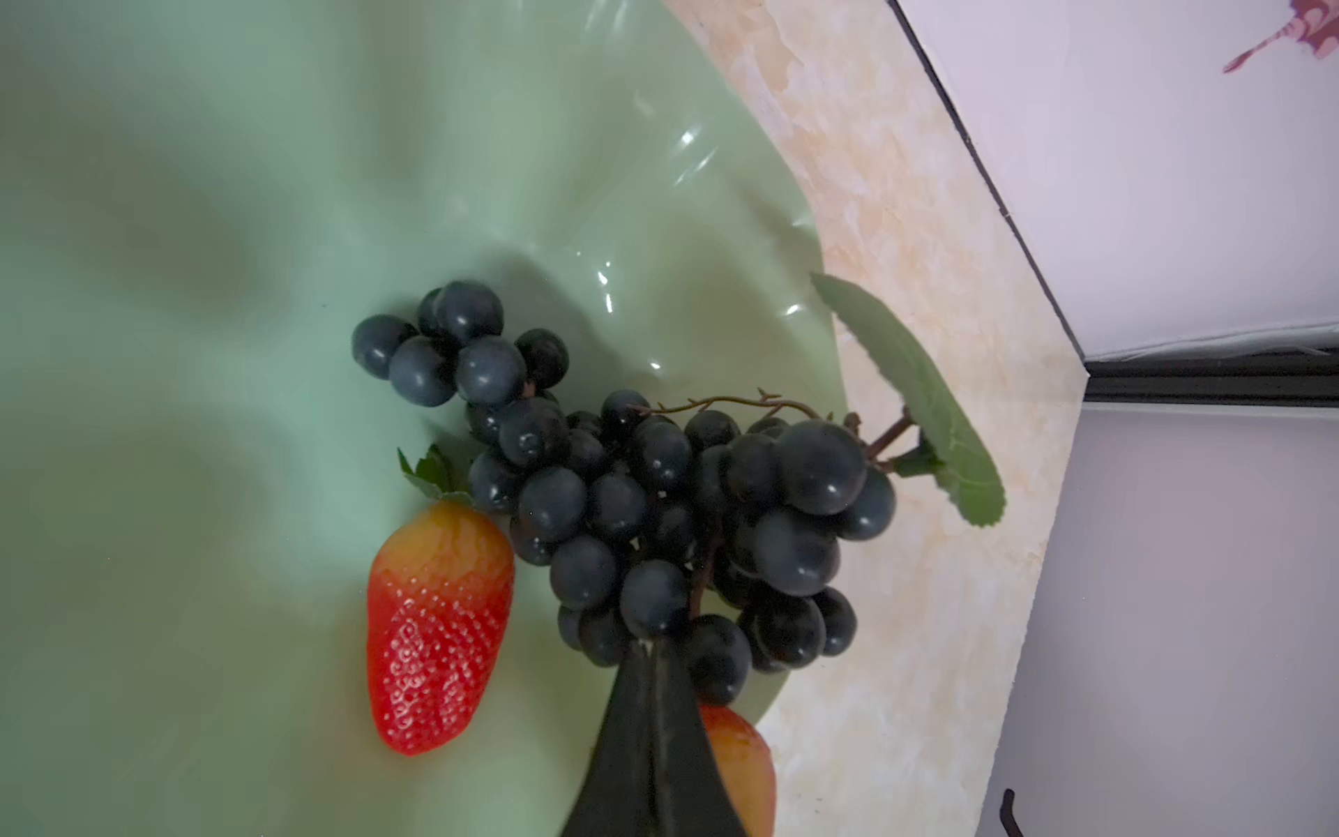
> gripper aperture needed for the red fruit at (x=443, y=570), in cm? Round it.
4
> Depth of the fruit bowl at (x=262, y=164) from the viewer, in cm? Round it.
11
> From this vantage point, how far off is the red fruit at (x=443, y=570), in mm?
125
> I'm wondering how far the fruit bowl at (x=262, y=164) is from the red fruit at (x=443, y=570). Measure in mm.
102
